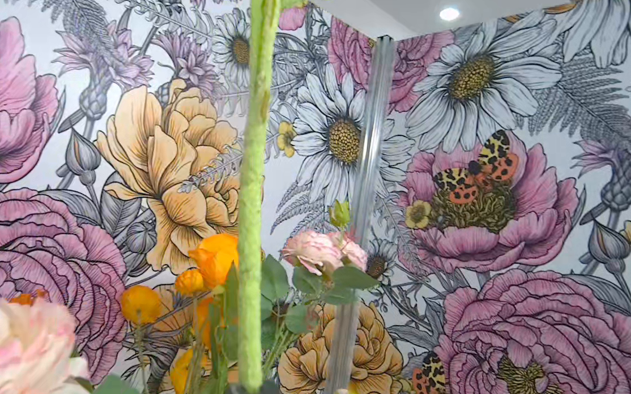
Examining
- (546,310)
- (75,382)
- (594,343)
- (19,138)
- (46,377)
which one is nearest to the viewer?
(46,377)

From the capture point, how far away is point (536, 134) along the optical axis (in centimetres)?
76.1

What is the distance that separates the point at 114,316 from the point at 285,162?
423 mm

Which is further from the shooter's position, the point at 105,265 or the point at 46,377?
the point at 105,265

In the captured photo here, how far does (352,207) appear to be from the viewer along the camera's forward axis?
37.80 inches

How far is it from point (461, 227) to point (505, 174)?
12.4 cm

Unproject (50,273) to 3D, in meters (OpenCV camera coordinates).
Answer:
(-0.375, 0.102, 0.487)

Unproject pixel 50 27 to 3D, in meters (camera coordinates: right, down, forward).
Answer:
(-0.362, -0.217, 0.465)

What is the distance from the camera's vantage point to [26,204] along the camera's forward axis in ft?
1.508

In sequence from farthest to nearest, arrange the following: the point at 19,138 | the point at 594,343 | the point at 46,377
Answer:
1. the point at 594,343
2. the point at 19,138
3. the point at 46,377

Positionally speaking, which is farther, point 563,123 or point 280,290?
point 563,123

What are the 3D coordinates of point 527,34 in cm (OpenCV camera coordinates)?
(38.7, -28.7, 78.9)

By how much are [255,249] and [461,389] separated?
2.680ft

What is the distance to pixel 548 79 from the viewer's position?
2.485ft

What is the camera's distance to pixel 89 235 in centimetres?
52.2

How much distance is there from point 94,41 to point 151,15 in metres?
0.104

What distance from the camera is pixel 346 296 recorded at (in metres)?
0.479

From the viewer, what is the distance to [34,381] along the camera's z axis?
11.4 cm

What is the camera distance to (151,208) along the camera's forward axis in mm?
592

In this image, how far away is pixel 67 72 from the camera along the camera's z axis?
0.485m

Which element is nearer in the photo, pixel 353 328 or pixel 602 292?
pixel 602 292

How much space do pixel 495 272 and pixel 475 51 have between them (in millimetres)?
416

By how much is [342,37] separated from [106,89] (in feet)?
1.821
